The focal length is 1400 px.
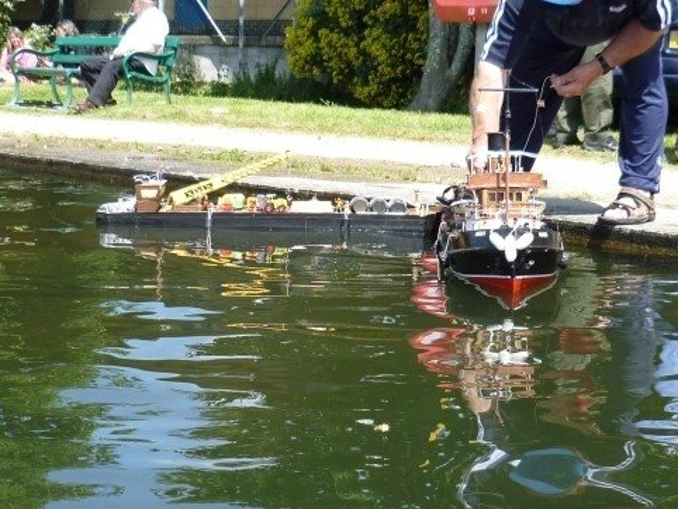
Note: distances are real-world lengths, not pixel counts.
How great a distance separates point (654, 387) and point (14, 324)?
2353 mm

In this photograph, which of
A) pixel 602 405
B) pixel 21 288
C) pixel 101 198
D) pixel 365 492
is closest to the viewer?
pixel 365 492

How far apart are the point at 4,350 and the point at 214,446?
4.33 feet

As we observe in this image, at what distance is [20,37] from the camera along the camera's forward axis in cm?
2004

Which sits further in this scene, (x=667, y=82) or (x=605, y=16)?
(x=667, y=82)

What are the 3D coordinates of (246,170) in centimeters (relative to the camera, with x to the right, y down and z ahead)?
(-55, -50, 842)

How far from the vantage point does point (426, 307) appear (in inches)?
223

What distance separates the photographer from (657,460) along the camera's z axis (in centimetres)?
365

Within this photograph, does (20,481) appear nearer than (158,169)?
Yes

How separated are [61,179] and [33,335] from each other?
4801 millimetres

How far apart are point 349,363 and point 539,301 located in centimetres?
141

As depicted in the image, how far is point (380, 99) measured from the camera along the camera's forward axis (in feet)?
58.0

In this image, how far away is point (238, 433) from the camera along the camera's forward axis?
3.87 m

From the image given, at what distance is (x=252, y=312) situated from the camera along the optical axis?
18.0ft

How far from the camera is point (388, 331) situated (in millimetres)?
5188

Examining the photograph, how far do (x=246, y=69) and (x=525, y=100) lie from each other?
1406 centimetres

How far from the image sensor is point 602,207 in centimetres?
763

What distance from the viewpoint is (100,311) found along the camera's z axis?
18.0ft

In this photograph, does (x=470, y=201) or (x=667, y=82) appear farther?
(x=667, y=82)

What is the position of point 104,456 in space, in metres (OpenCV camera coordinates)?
(-0.61, 0.53, 3.69)

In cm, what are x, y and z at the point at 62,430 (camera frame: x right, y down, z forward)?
(-76, 48, 390)

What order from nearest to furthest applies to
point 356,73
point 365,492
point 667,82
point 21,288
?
point 365,492
point 21,288
point 667,82
point 356,73

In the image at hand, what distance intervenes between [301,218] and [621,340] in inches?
106
